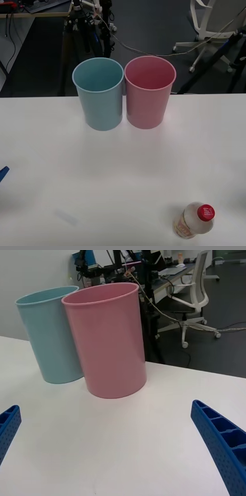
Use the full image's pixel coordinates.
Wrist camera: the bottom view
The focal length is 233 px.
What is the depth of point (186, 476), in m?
0.32
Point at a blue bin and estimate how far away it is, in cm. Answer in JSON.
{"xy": [51, 333], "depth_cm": 54.5}
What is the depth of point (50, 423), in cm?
47.5
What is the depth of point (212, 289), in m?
4.07
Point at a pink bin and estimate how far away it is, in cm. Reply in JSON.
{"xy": [108, 340], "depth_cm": 44.7}
